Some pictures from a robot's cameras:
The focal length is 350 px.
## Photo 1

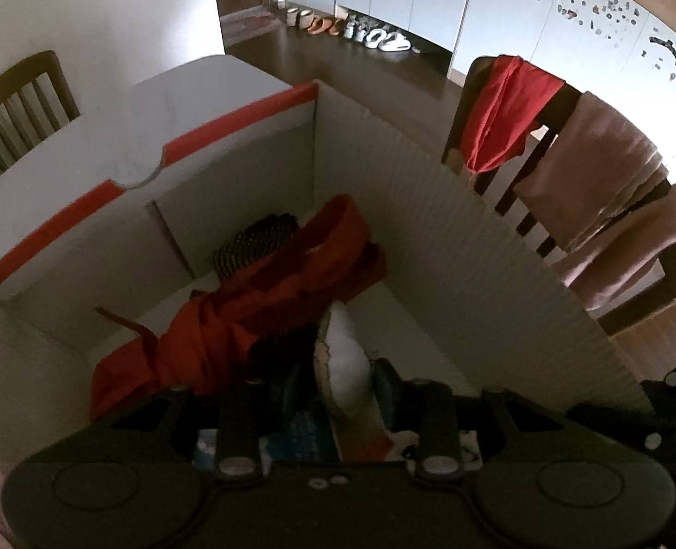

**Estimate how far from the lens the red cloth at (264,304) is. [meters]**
0.152

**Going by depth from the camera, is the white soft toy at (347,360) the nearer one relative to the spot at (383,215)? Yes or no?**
Yes

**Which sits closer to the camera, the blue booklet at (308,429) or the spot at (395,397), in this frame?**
spot at (395,397)

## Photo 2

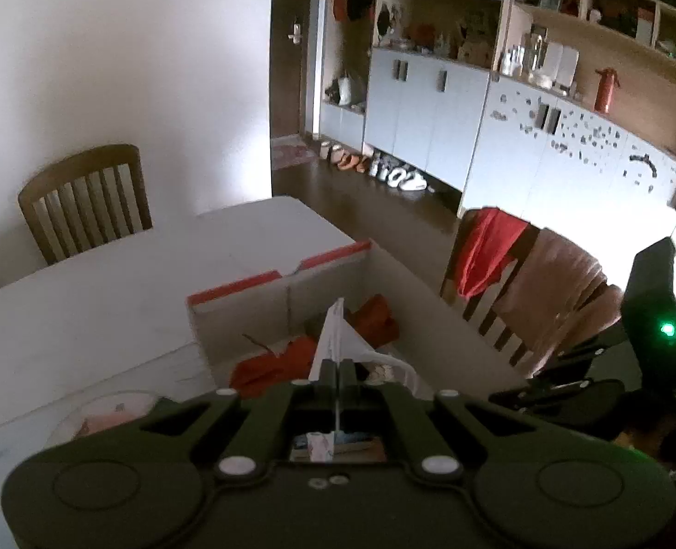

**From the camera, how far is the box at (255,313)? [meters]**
0.337

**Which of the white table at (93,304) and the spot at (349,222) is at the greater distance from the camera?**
spot at (349,222)

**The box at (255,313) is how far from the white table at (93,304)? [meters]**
0.277

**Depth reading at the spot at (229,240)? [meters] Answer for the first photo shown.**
0.207

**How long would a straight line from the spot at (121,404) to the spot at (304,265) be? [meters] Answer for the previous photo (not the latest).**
0.116

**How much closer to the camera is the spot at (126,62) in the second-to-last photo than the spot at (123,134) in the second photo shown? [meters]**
0.158

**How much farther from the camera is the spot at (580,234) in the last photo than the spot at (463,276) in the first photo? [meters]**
1.289

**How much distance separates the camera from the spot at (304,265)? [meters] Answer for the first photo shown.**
0.149

